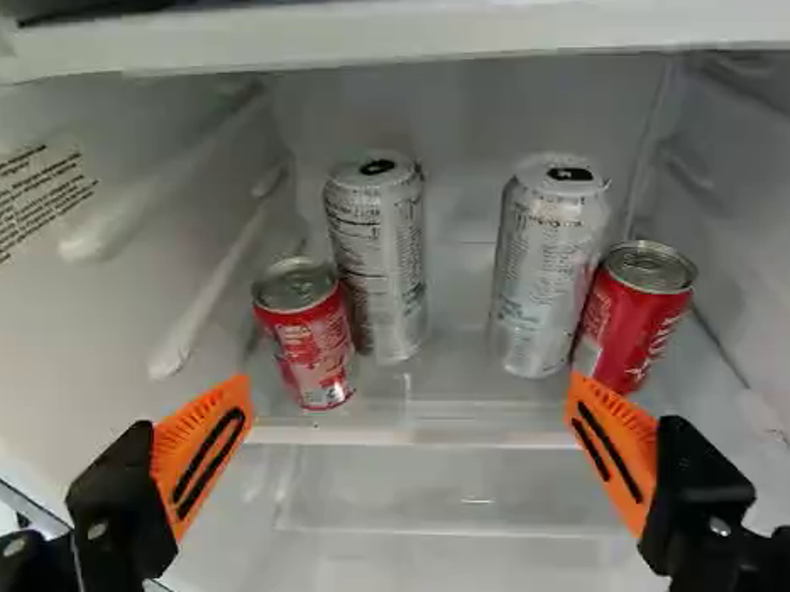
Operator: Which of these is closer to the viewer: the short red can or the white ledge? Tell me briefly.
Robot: The closer one is the white ledge.
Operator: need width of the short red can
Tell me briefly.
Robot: Probably around 4.9 cm.
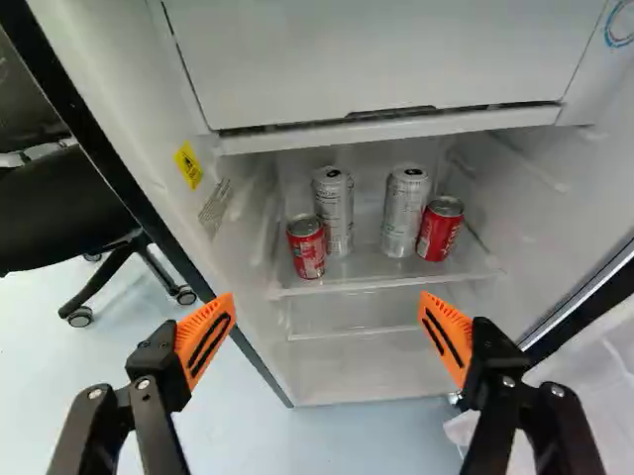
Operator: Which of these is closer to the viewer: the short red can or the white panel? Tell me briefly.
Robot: The closer one is the white panel.
